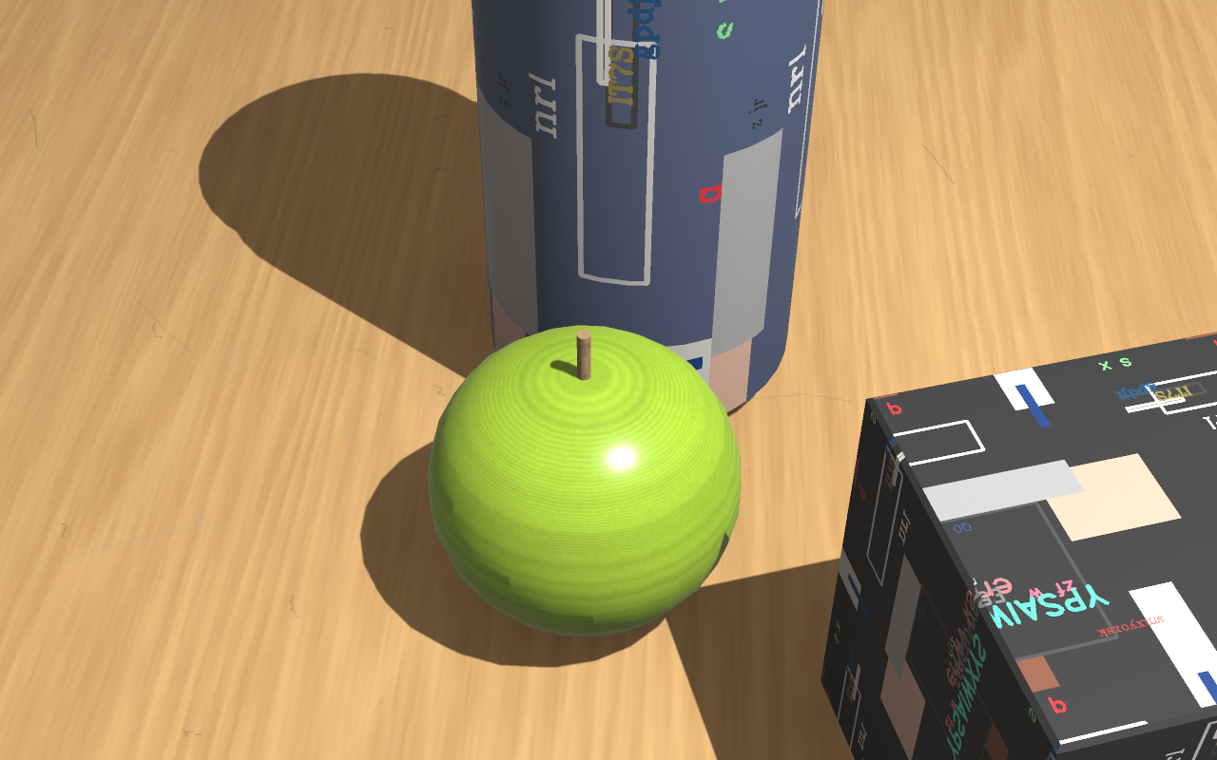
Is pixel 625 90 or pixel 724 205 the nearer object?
pixel 625 90

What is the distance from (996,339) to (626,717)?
0.449 feet

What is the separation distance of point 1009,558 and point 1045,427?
0.03m

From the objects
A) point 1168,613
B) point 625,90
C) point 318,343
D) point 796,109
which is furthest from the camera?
point 318,343

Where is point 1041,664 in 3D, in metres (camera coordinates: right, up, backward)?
(0.059, -0.039, -0.223)

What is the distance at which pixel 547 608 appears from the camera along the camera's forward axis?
0.972ft

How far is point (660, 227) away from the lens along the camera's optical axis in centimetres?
31.5

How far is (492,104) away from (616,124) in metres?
0.03

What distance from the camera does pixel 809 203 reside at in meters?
0.42

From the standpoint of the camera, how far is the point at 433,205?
0.42 m

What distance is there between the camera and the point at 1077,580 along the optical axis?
234mm

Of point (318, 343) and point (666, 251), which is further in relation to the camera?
point (318, 343)

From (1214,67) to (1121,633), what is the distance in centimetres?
28.8

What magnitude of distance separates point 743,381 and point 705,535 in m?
0.07

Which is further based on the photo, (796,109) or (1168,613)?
(796,109)

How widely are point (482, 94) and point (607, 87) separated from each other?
0.04m

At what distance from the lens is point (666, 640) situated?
0.32m

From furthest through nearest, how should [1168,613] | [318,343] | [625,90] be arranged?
[318,343] > [625,90] > [1168,613]

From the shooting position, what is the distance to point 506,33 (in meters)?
0.30

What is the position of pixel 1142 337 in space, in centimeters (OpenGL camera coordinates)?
(12.5, 1.0, -38.5)

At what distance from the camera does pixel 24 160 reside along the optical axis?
1.420ft

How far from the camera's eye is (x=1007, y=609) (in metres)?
0.23

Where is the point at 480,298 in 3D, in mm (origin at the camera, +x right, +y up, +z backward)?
(-31, 20, -394)
